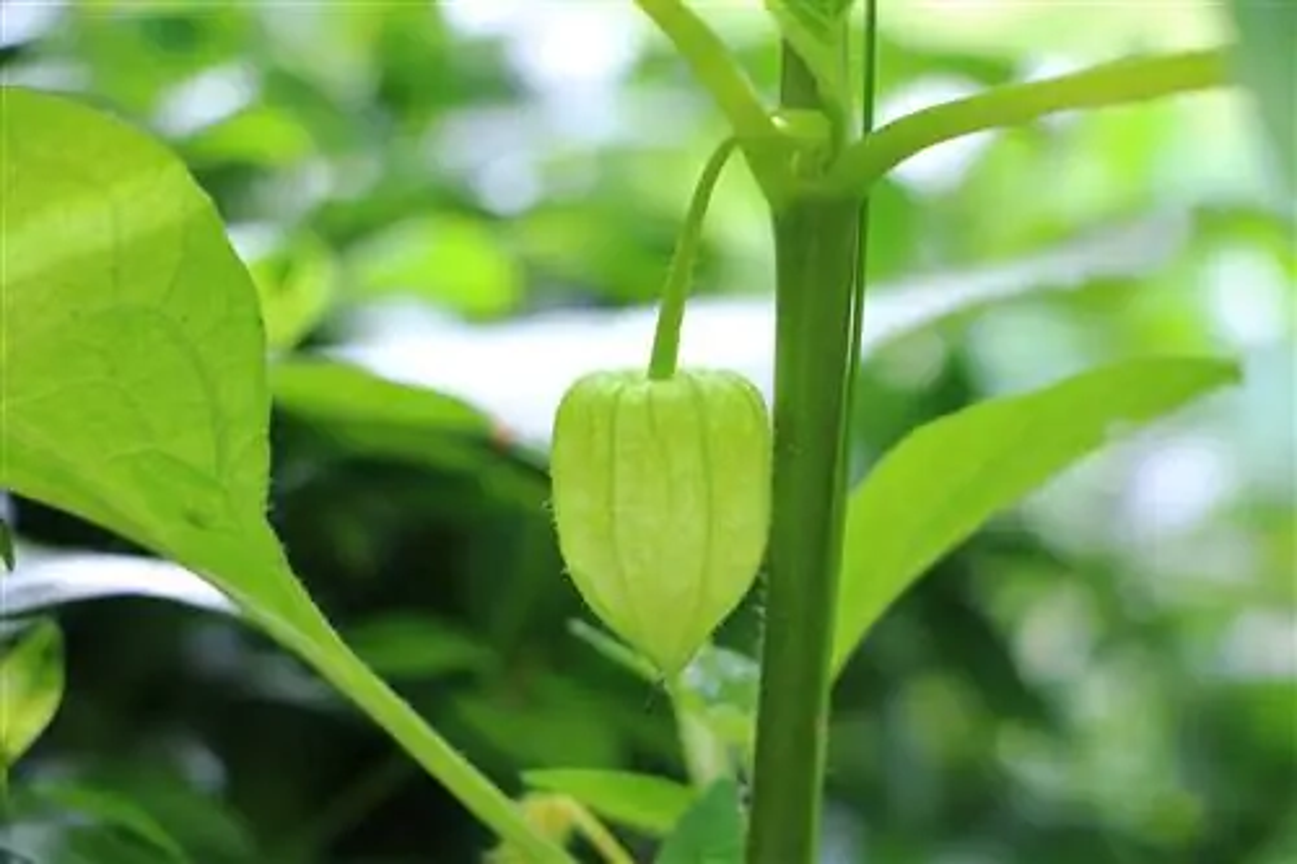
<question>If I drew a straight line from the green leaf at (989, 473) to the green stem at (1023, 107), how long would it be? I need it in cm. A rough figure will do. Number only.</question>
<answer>7</answer>
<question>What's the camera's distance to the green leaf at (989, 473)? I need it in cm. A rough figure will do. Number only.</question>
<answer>41</answer>
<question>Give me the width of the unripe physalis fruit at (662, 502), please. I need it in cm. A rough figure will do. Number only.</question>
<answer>2</answer>
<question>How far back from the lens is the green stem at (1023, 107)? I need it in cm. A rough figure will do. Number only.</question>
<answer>35</answer>
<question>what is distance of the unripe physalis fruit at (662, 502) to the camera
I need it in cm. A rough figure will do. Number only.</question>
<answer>35</answer>
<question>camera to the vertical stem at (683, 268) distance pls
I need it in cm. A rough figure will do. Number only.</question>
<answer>35</answer>
